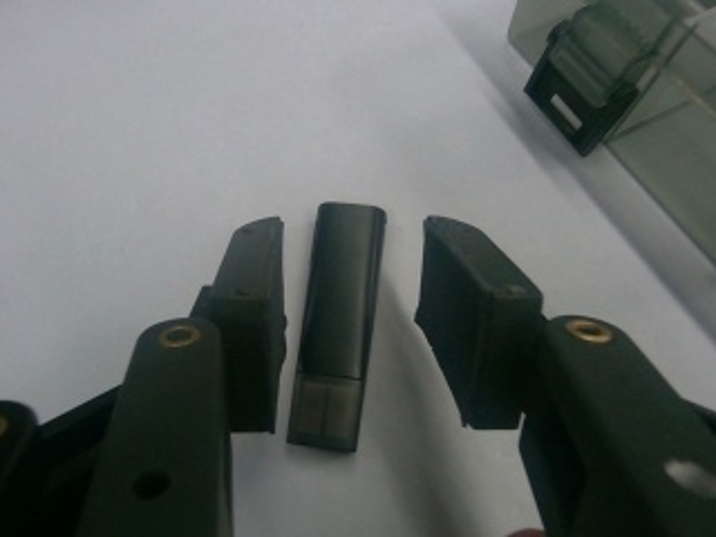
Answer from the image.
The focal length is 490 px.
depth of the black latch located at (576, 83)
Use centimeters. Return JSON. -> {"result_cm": 13.1}
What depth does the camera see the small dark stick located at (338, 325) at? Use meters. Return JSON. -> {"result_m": 0.115}
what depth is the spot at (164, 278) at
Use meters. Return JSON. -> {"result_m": 0.128}
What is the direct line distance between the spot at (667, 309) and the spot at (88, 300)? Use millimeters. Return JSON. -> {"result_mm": 150}
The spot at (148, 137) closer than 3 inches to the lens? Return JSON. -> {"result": false}
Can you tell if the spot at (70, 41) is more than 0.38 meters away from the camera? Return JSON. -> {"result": false}
